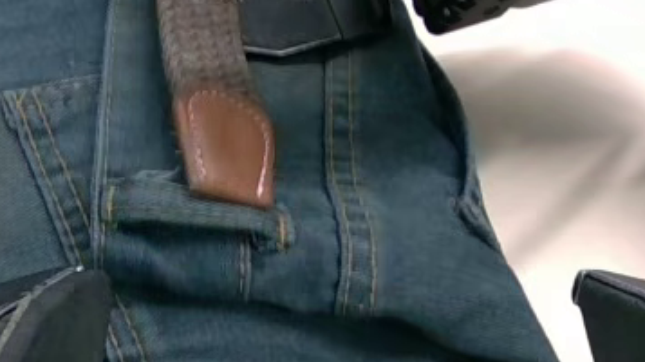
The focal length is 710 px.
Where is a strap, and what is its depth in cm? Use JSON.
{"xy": [219, 114], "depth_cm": 21.8}
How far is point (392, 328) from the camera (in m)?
0.219
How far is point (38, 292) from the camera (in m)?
0.080
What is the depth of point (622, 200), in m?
0.302
